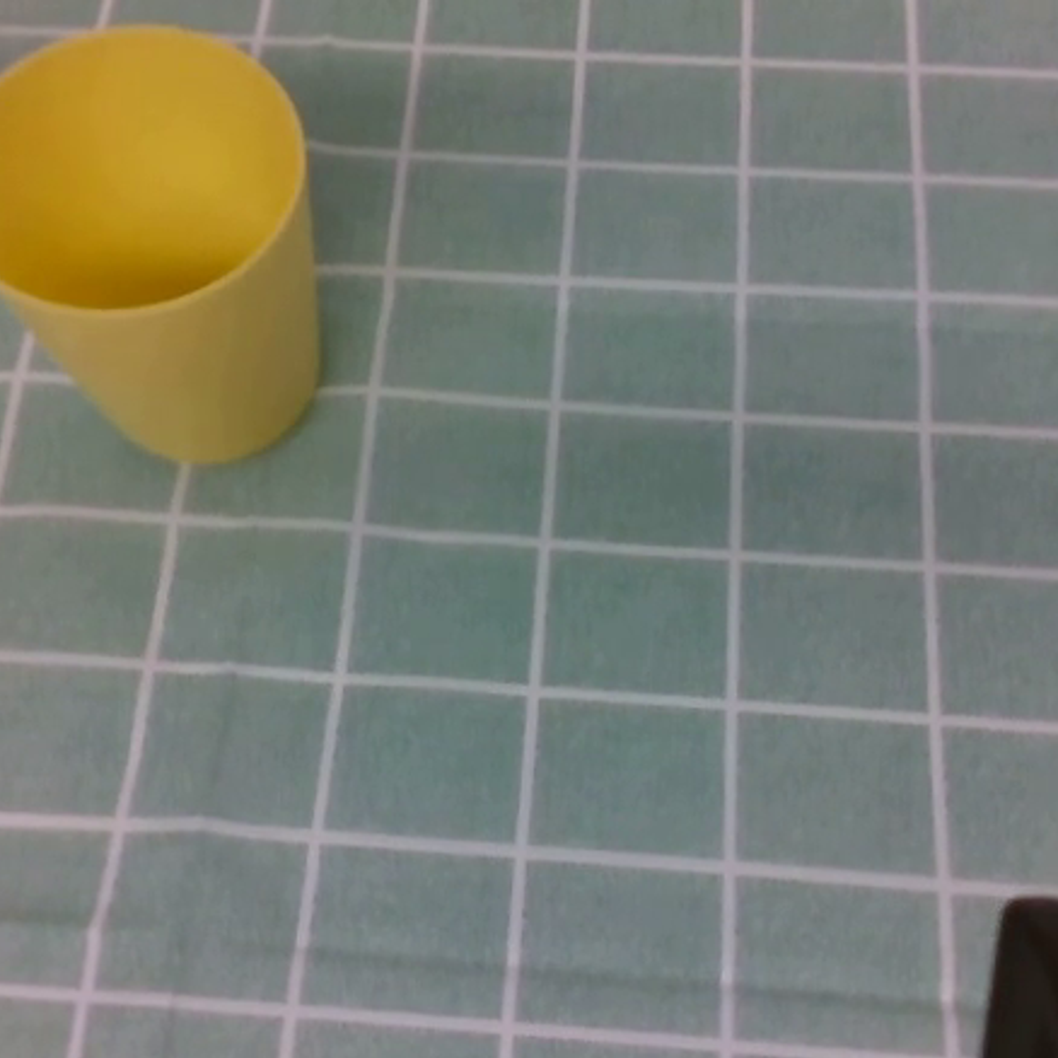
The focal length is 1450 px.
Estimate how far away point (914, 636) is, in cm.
36.8
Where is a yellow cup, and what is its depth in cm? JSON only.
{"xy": [143, 230], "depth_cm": 38.1}
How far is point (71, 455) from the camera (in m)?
0.387
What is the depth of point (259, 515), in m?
0.381
